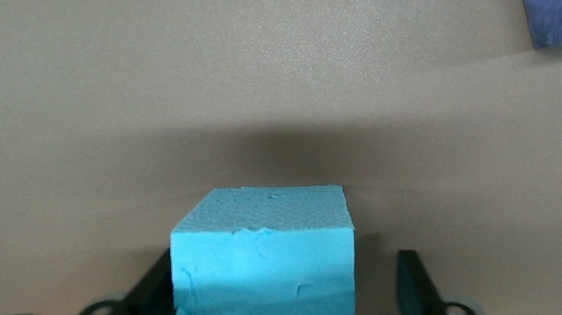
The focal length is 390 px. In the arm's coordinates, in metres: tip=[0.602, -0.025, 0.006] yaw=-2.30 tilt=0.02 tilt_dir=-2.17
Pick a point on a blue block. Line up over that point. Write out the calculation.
Blue block: at (263, 264)
Where the gripper would land: (293, 261)
Offset right in the image: about -0.007 m
Offset up in the image: about 0.019 m
Image right, in the arm's axes = (cos(yaw), sin(yaw)) = (cos(-2.30), sin(-2.30)) = (-0.666, -0.746)
Image up, in the arm's axes = (-sin(yaw), cos(yaw)) = (0.746, -0.666)
Move = offset right * image right + offset up * image up = -0.007 * (-0.666, -0.746) + 0.019 * (0.746, -0.666) = (0.019, -0.007) m
New position = tip + move = (0.602, -0.025) + (0.019, -0.007) = (0.621, -0.032) m
Distance to move = sqrt(0.019^2 + (-0.007)^2) = 0.02025 m
Lined up to begin with (within 0.02 m)? 0.02025 >= 0.02, so no
